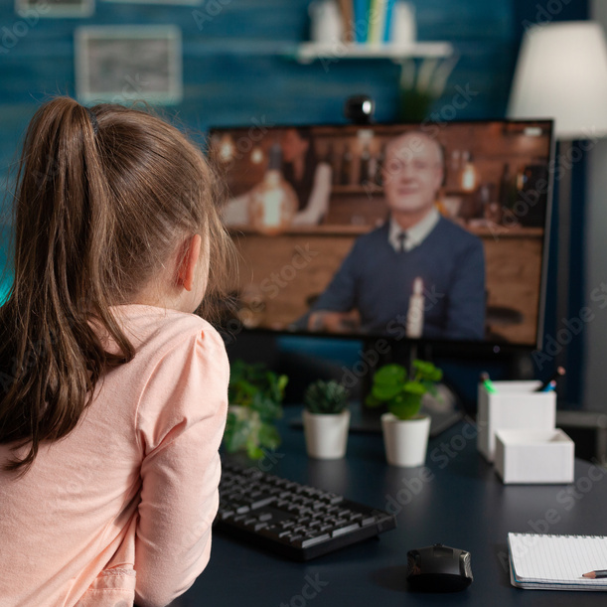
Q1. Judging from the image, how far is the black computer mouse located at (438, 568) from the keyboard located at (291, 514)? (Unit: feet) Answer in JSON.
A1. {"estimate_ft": 0.7}

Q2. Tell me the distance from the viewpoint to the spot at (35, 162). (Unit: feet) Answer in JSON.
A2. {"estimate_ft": 4.8}

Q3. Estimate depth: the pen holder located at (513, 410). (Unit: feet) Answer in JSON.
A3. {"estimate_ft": 5.9}

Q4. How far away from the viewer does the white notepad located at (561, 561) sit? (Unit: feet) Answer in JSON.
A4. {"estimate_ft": 4.7}

